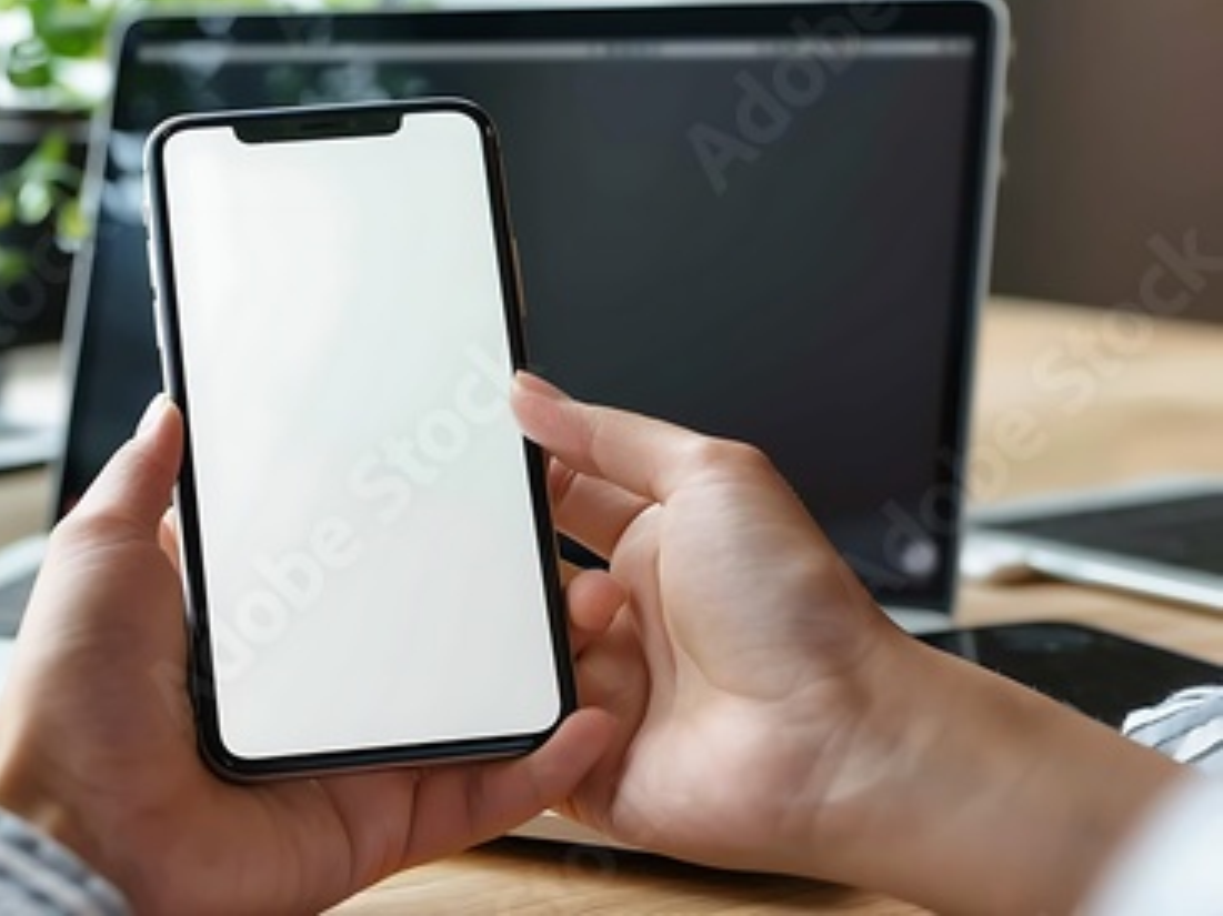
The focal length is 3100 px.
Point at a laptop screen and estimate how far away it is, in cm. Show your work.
Location: (661, 228)
Endpoints: (114, 114), (974, 288)
Size in the image = √((974 − 114)² + (288 − 114)²) = 877 px
Real size ≈ 25.4 cm
Distance = focal length × real size ÷ size in the image = 3100 × 25.4 ÷ 877 = 89.8 cm
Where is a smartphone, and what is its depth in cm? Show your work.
Location: (354, 441)
Endpoints: (308, 108), (394, 761)
Size in the image = √((394 − 308)² + (761 − 108)²) = 659 px
Real size ≈ 15.3 cm
Distance = focal length × real size ÷ size in the image = 3100 × 15.3 ÷ 659 = 72.0 cm
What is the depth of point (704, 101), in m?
0.900
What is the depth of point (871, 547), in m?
0.886
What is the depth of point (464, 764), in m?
0.711
